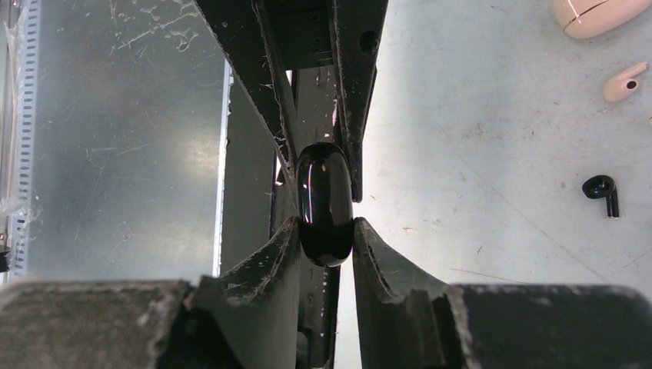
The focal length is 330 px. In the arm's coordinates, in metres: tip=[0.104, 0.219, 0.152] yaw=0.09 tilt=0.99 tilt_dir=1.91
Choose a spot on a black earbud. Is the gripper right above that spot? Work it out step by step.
Black earbud: at (598, 187)
Going straight down, the gripper lands at: (327, 224)
Gap right in the image ≈ 0.146 m
Gap up in the image ≈ 0.019 m
Image right, in the arm's axes = (cos(yaw), sin(yaw)) = (cos(0.09), sin(0.09)) = (0.996, 0.090)
Image up, in the arm's axes = (-sin(yaw), cos(yaw)) = (-0.090, 0.996)
Move = gap right × image right + gap up × image up = 0.146 × (0.996, 0.090) + 0.019 × (-0.090, 0.996) = (0.144, 0.032) m
Target = tip + move = (0.104, 0.219) + (0.144, 0.032) = (0.248, 0.251) m
Distance to move = √(0.144² + 0.032²) = 0.148 m
Lined up (within 0.02 m)? 0.148 ≥ 0.02, so no
